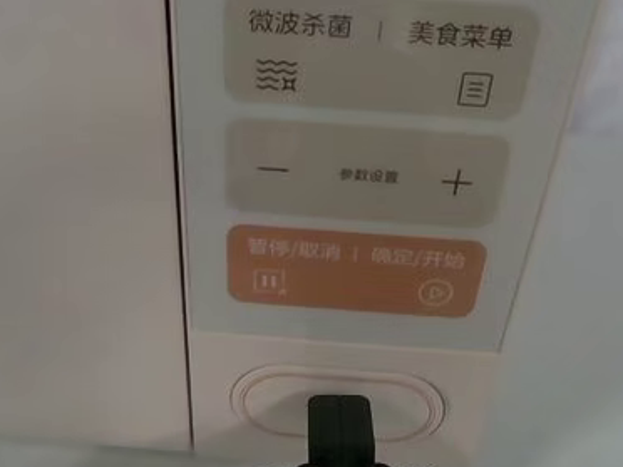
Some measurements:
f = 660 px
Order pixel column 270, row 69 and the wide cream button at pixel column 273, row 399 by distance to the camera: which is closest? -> pixel column 270, row 69
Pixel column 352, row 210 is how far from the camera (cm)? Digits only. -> 14.4
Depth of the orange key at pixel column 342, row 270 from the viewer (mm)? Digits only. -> 154
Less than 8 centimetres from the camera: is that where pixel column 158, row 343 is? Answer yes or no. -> no
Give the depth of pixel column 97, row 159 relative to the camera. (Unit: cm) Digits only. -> 14.1
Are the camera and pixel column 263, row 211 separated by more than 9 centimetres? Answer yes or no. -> yes
